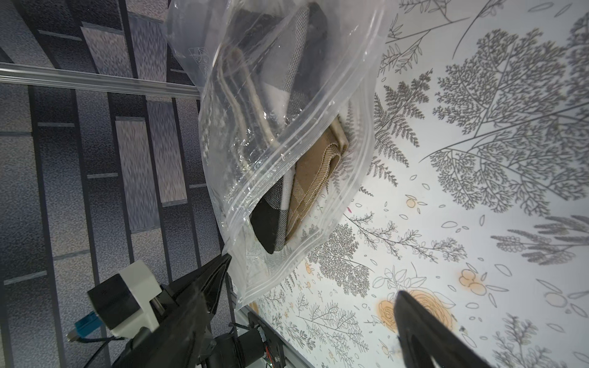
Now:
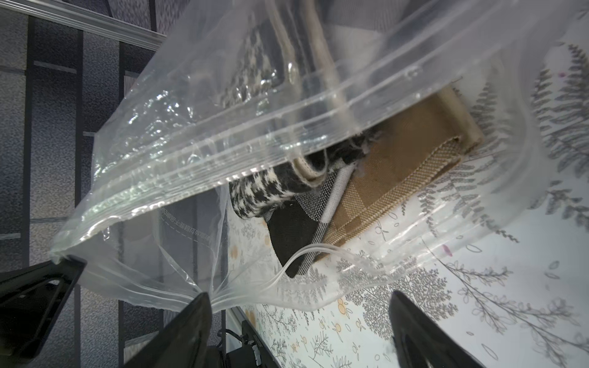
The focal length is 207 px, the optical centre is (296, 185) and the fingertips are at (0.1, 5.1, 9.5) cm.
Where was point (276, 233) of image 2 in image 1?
[255, 225]
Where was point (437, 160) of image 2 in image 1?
[327, 157]
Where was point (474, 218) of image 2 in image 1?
[356, 188]
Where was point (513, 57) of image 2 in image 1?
[356, 95]
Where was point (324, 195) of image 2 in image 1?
[278, 190]
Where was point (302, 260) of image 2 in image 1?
[275, 239]
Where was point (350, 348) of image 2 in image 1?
[317, 295]
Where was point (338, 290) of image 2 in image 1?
[304, 257]
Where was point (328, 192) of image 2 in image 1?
[280, 188]
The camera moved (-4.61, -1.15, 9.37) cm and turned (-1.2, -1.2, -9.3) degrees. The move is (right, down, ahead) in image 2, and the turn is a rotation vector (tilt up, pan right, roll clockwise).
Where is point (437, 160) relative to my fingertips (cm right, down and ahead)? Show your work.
Match in image 1: (327, 157)
Lens distortion: small
Corrected for the turn = (327, 157) rotated by (1.2, 1.2, 9.3) degrees = (336, 158)
Disparity in x = 336 − 437 = -101 px
Pixels from centre = 336 − 296 = 40 px
Depth = (focal length × move right − pixels from centre × move ahead) ÷ disparity = (207 × (-4.61) − 40 × 9.37) ÷ (-101) = (-954.27 − 374.8) ÷ (-101) = -1329.07 ÷ (-101) = 13.2 cm
Right of the camera = (x − centre x) × depth ÷ focal length = (437 − 296) × 13.2 ÷ 207 = 9.0 cm
Down from the camera = (y − centre y) × depth ÷ focal length = (160 − 185) × 13.2 ÷ 207 = -1.6 cm
Offset = (right, down, depth) − fingertips = (9.0, -1.6, 13.2) − (0.1, 5.1, 9.5) = (8.9, -6.7, 3.7) cm
Is that point where the fingertips would close? no
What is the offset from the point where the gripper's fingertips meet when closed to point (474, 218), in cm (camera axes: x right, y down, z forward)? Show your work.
Match in image 1: (356, 188)
Lens distortion: small
Corrected for the turn = (356, 188) rotated by (1.2, 1.2, 9.3) degrees = (360, 194)
Disparity in x = 360 − 474 = -114 px
Pixels from centre = 360 − 296 = 64 px
Depth = (focal length × move right − pixels from centre × move ahead) ÷ disparity = (207 × (-4.61) − 64 × 9.37) ÷ (-114) = (-954.27 − 599.68) ÷ (-114) = -1553.95 ÷ (-114) = 13.6 cm
Right of the camera = (x − centre x) × depth ÷ focal length = (474 − 296) × 13.6 ÷ 207 = 11.7 cm
Down from the camera = (y − centre y) × depth ÷ focal length = (218 − 185) × 13.6 ÷ 207 = 2.2 cm
Offset = (right, down, depth) − fingertips = (11.7, 2.2, 13.6) − (0.1, 5.1, 9.5) = (11.6, -2.9, 4.1) cm
Is that point where the fingertips would close? no
